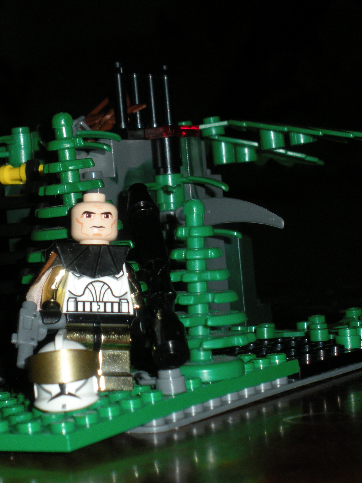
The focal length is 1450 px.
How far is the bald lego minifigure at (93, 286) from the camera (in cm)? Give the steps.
Opposite edges: (75, 204), (128, 390)
Physical size ≈ 4.2 cm
Size in pixels = √((128 − 75)² + (390 − 204)²) = 193 px
Distance from the camera = focal length × physical size / size in pixels = 1450 × 4.2 / 193 = 31.6 cm
